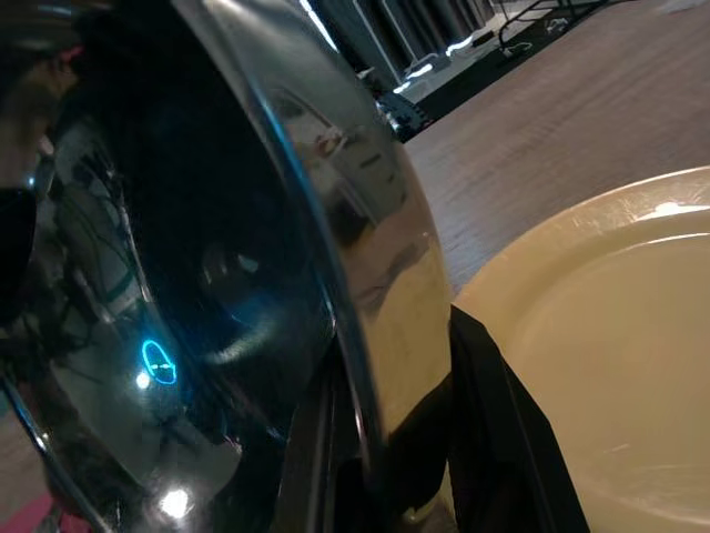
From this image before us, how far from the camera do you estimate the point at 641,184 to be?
0.742ft

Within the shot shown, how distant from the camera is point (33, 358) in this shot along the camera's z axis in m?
0.17

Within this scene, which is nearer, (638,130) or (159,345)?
(159,345)

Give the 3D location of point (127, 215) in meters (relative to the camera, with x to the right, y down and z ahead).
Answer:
(-0.079, -0.015, 0.154)

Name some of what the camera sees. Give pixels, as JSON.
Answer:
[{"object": "yellow plate", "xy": [599, 365]}, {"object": "bowl wall", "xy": [223, 278]}]

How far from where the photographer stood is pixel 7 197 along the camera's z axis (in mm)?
148

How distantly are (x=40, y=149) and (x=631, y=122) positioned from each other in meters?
0.36

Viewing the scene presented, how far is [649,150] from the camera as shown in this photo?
285 mm

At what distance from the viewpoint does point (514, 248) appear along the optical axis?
24.2 cm

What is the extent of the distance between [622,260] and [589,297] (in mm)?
26

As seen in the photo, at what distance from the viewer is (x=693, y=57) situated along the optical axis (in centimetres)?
34.5

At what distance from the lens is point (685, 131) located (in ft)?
0.92

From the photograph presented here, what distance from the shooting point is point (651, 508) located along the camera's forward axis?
0.13m

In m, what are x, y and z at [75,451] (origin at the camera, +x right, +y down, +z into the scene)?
(-0.108, 0.074, 0.171)

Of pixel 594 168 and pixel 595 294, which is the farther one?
pixel 594 168

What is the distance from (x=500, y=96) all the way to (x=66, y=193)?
46.7 cm

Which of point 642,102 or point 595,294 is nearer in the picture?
point 595,294

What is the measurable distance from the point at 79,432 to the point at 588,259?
0.788ft
